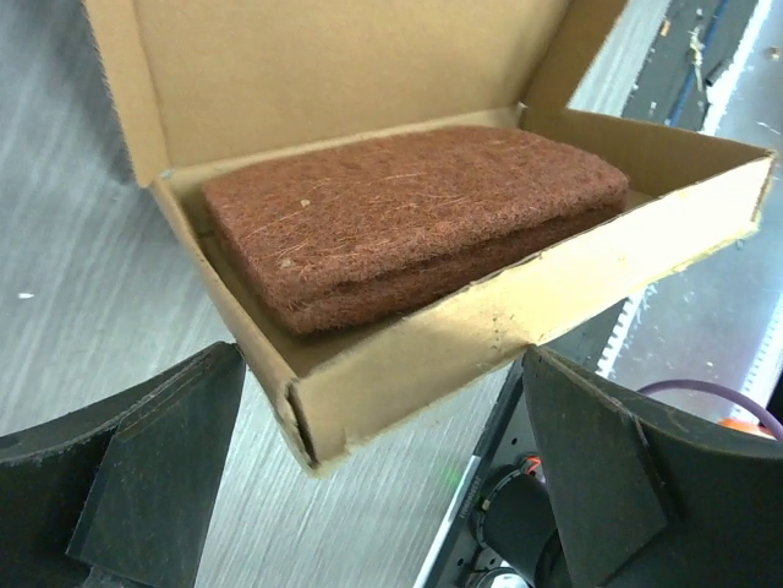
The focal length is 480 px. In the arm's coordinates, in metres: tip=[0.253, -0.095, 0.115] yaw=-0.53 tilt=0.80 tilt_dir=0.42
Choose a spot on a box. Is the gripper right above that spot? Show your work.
Box: pixel (229, 85)
Spot straight below the gripper: (381, 355)
Offset right in the picture ≈ -0.023 m
Offset up in the picture ≈ 0.086 m
Picture right, in the arm's axes = (cos(yaw), sin(yaw)) = (cos(-0.53), sin(-0.53)) = (0.863, -0.506)
Picture up, in the arm's axes = (-sin(yaw), cos(yaw)) = (0.506, 0.863)
Move = offset right × picture right + offset up × picture up = -0.023 × (0.863, -0.506) + 0.086 × (0.506, 0.863) = (0.024, 0.086) m
Goal = tip + move = (0.253, -0.095) + (0.024, 0.086) = (0.277, -0.009) m
Length of the move = √(0.024² + 0.086²) = 0.089 m
Lined up (within 0.02 m)? 0.089 ≥ 0.02, so no
